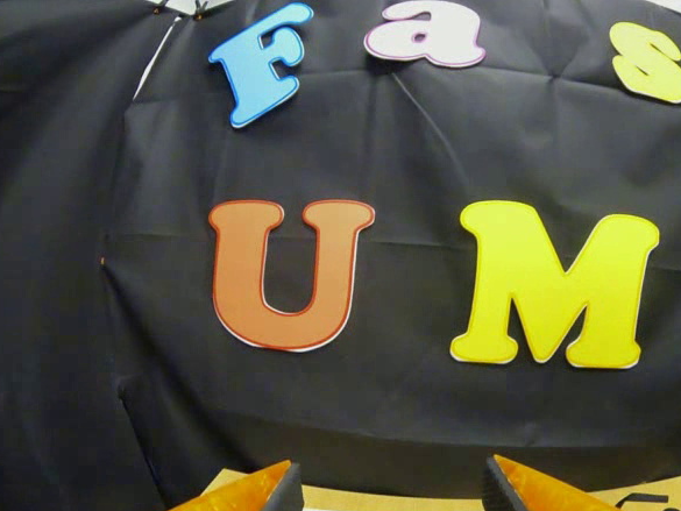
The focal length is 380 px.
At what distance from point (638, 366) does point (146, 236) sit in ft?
2.921

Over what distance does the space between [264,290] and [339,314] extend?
133mm

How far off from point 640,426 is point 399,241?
55.9 cm

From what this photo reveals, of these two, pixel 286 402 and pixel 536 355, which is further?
pixel 286 402

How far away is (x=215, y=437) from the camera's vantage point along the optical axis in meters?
0.637

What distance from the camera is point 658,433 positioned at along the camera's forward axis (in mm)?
396

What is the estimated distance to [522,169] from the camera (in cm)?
47.8

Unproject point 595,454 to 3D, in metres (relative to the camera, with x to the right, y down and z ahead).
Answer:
(0.439, 0.380, 0.438)

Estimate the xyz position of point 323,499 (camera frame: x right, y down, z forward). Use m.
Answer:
(-0.050, 0.493, 0.532)

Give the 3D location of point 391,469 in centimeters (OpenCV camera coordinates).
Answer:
(7.9, 41.9, 53.7)

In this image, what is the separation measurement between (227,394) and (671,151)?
2.967ft

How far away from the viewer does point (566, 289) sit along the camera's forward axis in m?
0.452

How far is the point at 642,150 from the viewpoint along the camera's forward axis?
41.4 centimetres

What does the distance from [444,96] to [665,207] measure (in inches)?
15.64

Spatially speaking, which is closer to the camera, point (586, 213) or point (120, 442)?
point (586, 213)

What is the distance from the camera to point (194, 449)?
2.129ft

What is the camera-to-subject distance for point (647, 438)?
1.321ft

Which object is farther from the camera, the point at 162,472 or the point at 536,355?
the point at 162,472

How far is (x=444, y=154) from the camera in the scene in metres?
0.517

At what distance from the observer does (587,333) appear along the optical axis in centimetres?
44.2

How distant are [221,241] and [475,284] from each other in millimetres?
414
